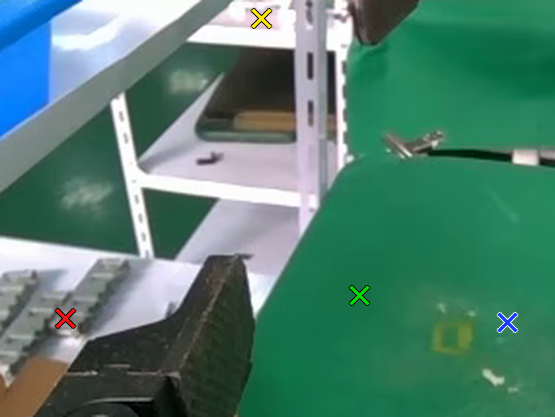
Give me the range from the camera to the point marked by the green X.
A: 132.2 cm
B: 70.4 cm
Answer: B
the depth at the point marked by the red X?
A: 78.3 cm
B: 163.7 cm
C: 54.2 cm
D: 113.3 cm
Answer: A
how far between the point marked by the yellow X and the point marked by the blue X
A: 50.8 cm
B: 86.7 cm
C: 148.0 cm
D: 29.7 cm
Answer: B
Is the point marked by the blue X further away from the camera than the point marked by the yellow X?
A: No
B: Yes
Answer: A
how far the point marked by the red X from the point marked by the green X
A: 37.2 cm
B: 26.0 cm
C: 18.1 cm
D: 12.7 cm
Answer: B
